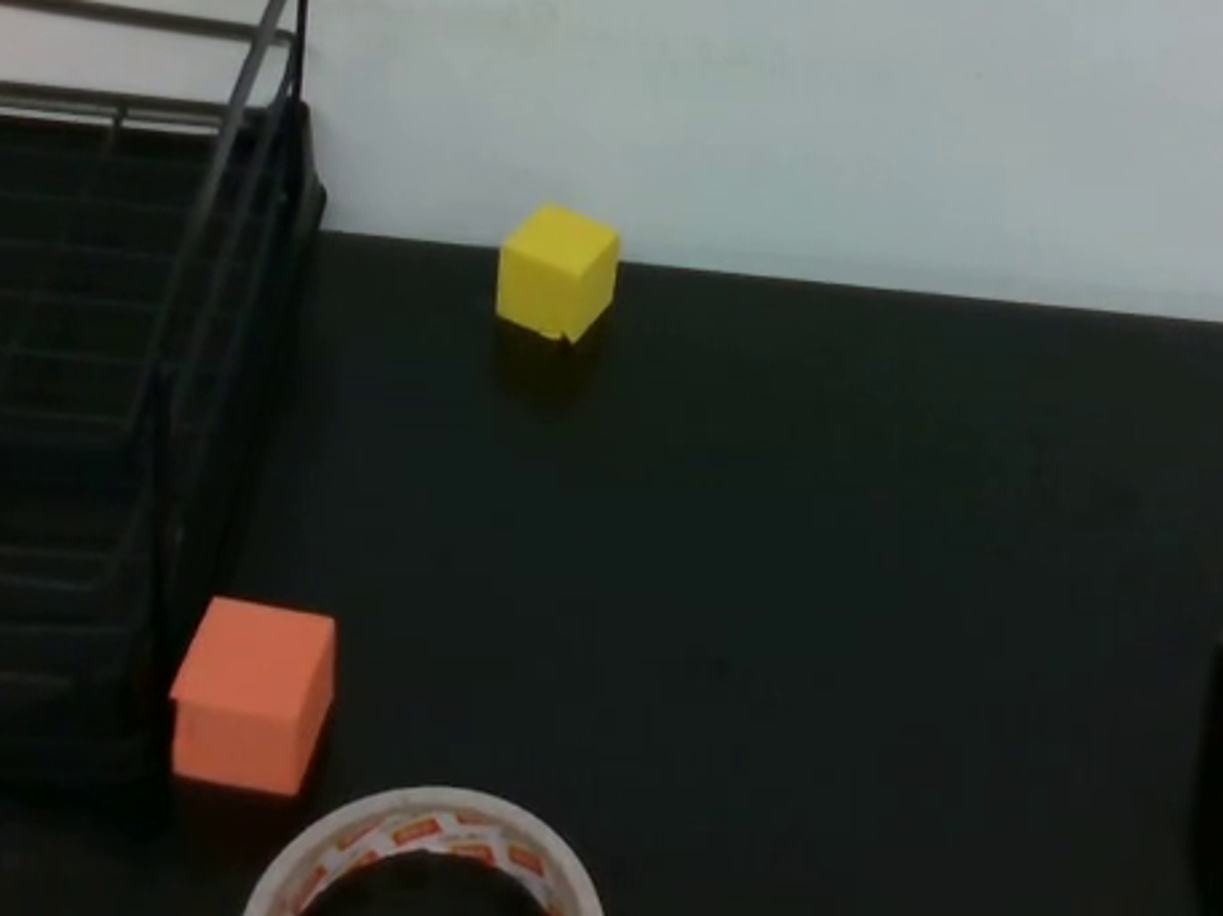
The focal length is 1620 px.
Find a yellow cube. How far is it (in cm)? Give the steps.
Location: (563, 258)
Edges: (534, 331), (580, 215)
Apparent size = sqrt((580 - 534)^2 + (331 - 215)^2) = 125 px
Physical size: about 5.1 cm
Distance from the camera = focal length * physical size / apparent size = 1620 * 5.1 / 125 = 66.1 cm
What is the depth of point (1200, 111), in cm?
68.9
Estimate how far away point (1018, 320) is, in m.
0.708
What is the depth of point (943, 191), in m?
0.715
